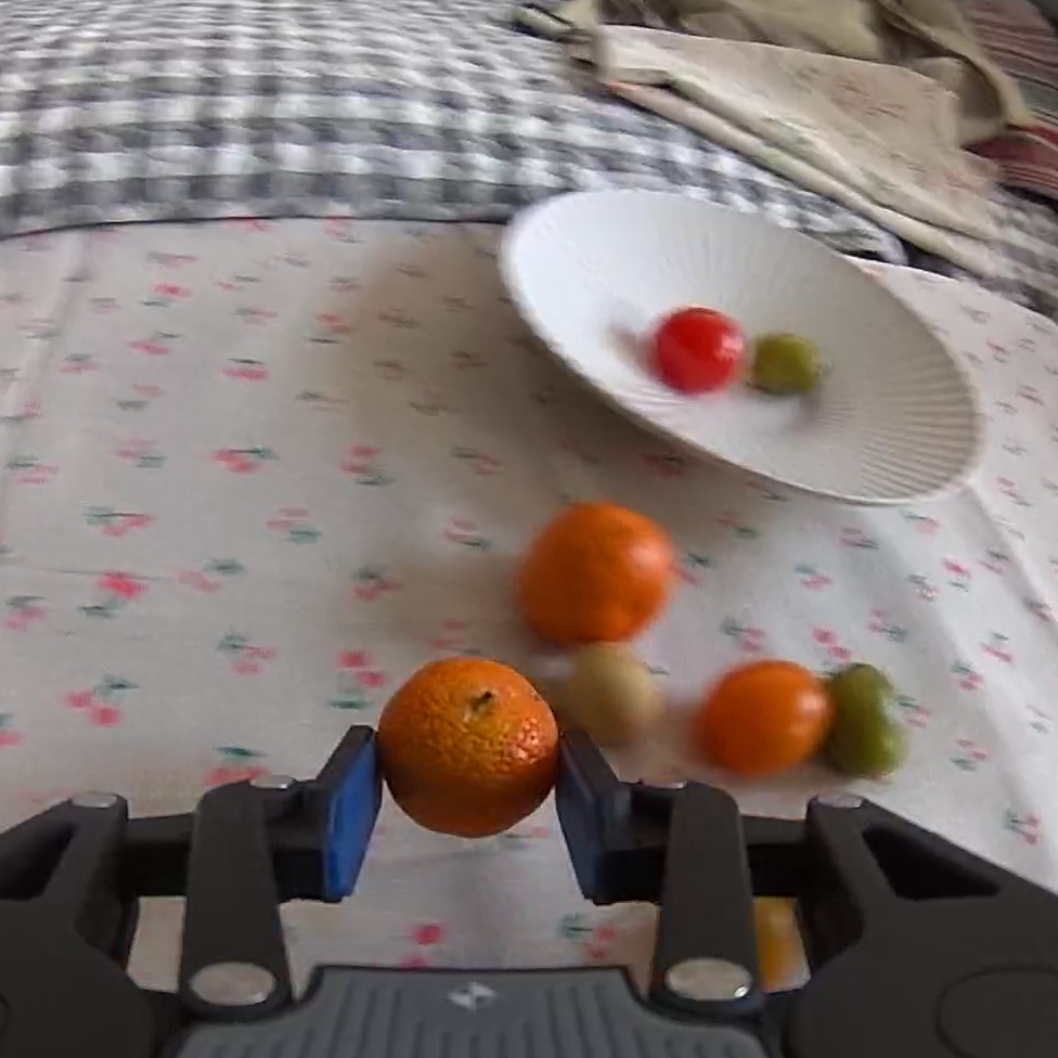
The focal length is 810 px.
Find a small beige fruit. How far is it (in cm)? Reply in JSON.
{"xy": [614, 696], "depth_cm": 20.6}
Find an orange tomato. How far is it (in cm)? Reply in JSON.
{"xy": [765, 718], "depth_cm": 20.7}
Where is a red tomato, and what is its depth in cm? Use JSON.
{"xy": [698, 349], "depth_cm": 30.8}
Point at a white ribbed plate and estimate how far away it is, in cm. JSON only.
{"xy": [861, 436], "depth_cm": 30.7}
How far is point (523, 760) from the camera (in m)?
0.130
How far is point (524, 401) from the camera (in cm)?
30.5
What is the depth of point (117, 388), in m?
0.279
